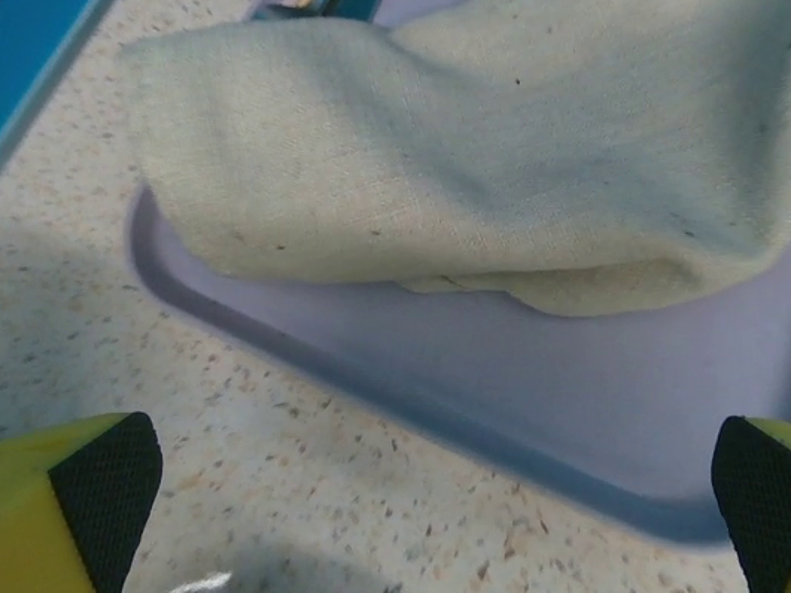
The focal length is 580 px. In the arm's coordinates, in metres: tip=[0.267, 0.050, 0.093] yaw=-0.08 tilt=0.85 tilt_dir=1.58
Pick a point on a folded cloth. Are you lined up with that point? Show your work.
Folded cloth: pixel (517, 148)
Spot straight below the gripper: (466, 453)
Offset right in the image ≈ 0.018 m
Offset up in the image ≈ 0.083 m
Image right, in the arm's axes = (cos(yaw), sin(yaw)) = (cos(-0.08), sin(-0.08)) = (0.997, -0.080)
Image up, in the arm's axes = (-sin(yaw), cos(yaw)) = (0.080, 0.997)
Move = offset right · image right + offset up · image up = 0.018 · (0.997, -0.080) + 0.083 · (0.080, 0.997) = (0.025, 0.081) m
Goal = tip + move = (0.267, 0.050) + (0.025, 0.081) = (0.292, 0.131) m
Distance to move = √(0.025² + 0.081²) = 0.085 m
Lined up (within 0.02 m)? 0.085 ≥ 0.02, so no
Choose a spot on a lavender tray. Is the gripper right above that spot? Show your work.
Lavender tray: pixel (620, 398)
Spot straight below the gripper: (466, 453)
Offset right in the image ≈ 0.044 m
Offset up in the image ≈ 0.015 m
Image right, in the arm's axes = (cos(yaw), sin(yaw)) = (cos(-0.08), sin(-0.08)) = (0.997, -0.080)
Image up, in the arm's axes = (-sin(yaw), cos(yaw)) = (0.080, 0.997)
Move = offset right · image right + offset up · image up = 0.044 · (0.997, -0.080) + 0.015 · (0.080, 0.997) = (0.045, 0.011) m
Goal = tip + move = (0.267, 0.050) + (0.045, 0.011) = (0.312, 0.061) m
Distance to move = √(0.045² + 0.011²) = 0.046 m
Lined up (within 0.02 m)? 0.046 ≥ 0.02, so no
